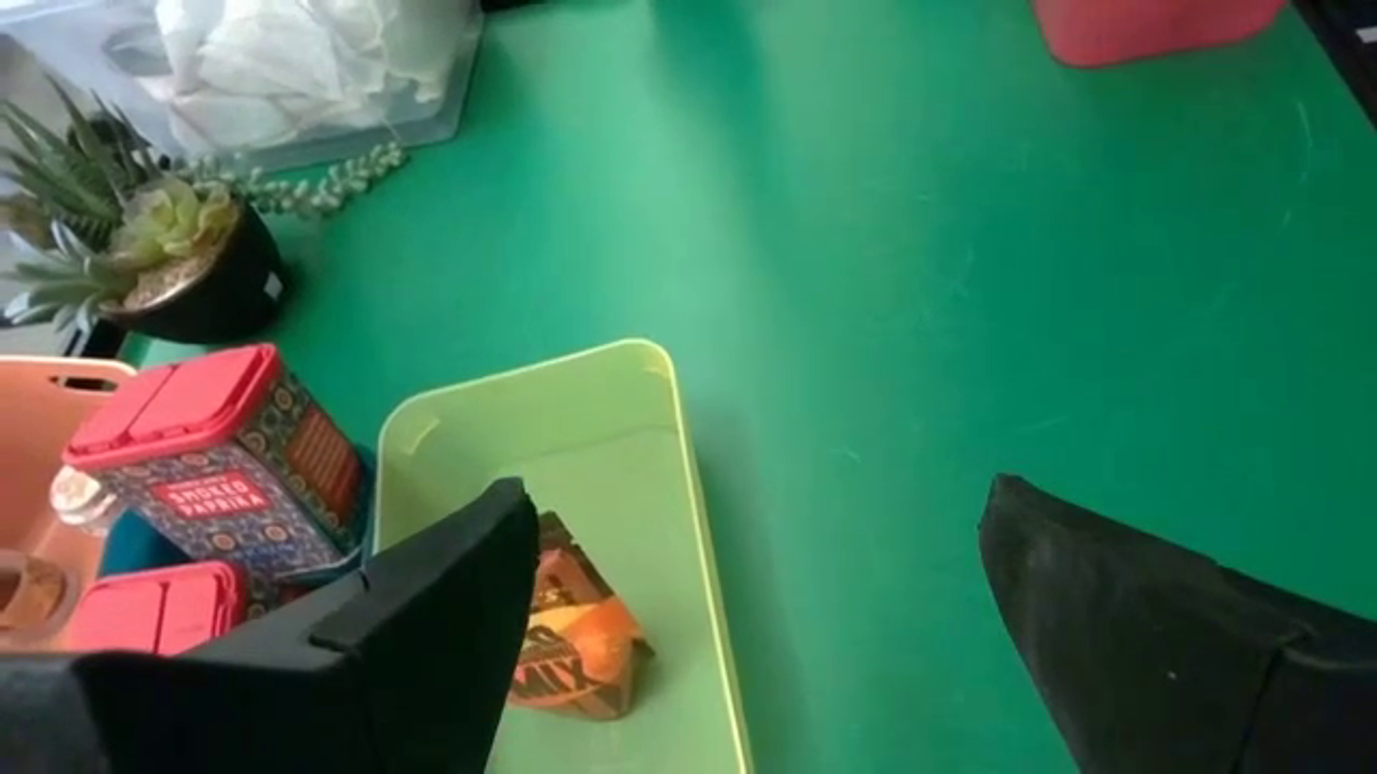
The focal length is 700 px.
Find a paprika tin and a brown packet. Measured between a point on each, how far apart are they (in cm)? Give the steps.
Paprika tin: at (211, 443), depth ≈ 22.9 cm
Brown packet: at (586, 646), depth ≈ 23.3 cm
Gap across the image ≈ 14.1 cm
Depth gap = 23.3 - 22.9 = 0.4 cm
Total distance = sqrt(gap across the image^2 + depth gap^2) = sqrt(14.1^2 + 0.4^2) = 14.1 cm
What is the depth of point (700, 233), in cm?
39.6
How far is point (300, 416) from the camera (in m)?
0.257
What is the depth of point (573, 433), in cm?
33.1
